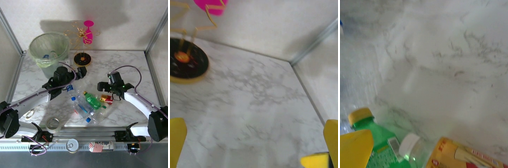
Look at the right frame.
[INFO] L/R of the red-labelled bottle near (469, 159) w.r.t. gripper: right
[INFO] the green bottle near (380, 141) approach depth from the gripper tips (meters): 0.06
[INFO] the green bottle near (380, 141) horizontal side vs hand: left
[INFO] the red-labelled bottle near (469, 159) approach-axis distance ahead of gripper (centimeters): 3
